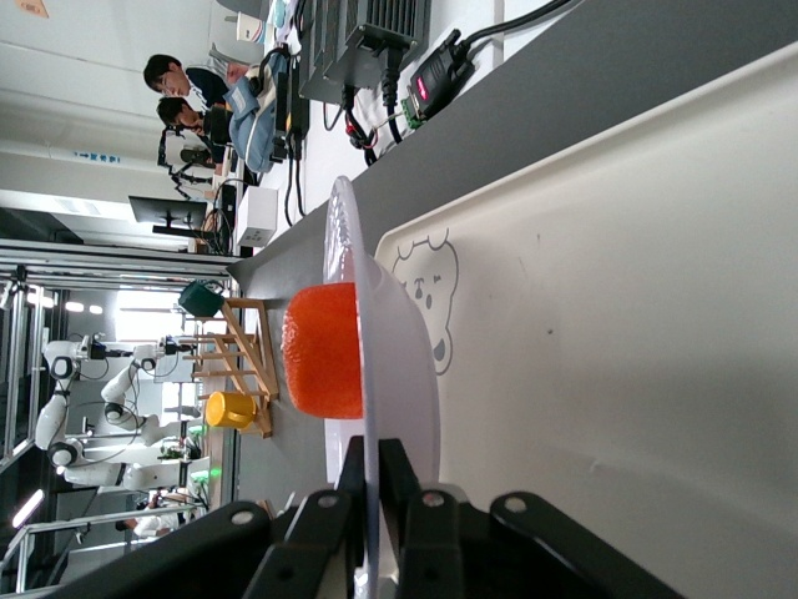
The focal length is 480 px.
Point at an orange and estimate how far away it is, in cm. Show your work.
Location: (319, 325)
Opposite edges: (316, 286), (325, 417)
Apparent size = √((325 − 316)² + (417 − 286)²) = 131 px
True size ≈ 5.8 cm
Depth = focal length × true size / apparent size = 480 × 5.8 / 131 = 21.3 cm
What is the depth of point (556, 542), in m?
0.100
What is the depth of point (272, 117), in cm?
100.6
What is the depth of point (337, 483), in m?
0.133
